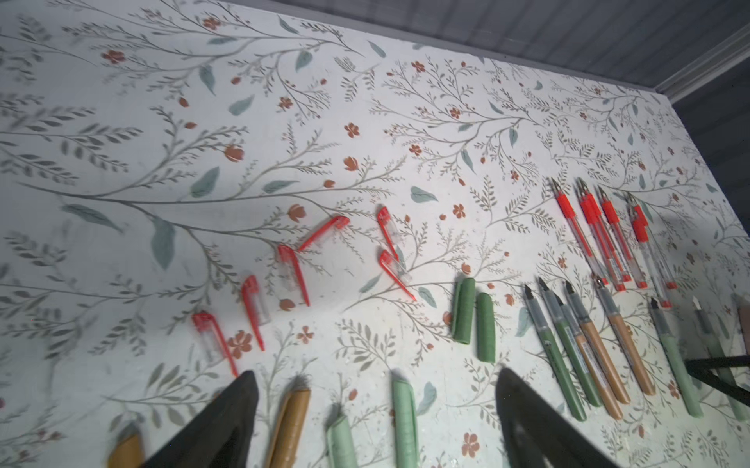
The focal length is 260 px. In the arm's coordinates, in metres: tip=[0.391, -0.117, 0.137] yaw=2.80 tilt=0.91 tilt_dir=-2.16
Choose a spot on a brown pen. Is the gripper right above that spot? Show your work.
Brown pen: pixel (587, 325)
Where the gripper would land: (327, 367)
Offset right in the picture ≈ 0.275 m
Offset up in the picture ≈ 0.033 m
Picture right, in the arm's axes = (cos(yaw), sin(yaw)) = (cos(2.80), sin(2.80)) = (-0.942, 0.335)
Picture up, in the arm's axes = (-sin(yaw), cos(yaw)) = (-0.335, -0.942)
Move = offset right · picture right + offset up · picture up = 0.275 · (-0.942, 0.335) + 0.033 · (-0.335, -0.942) = (-0.270, 0.061) m
Goal = tip + move = (0.391, -0.117) + (-0.270, 0.061) = (0.121, -0.056) m
Distance to move = √((-0.270)² + 0.061²) = 0.277 m
Lined up (within 0.02 m)? 0.277 ≥ 0.02, so no
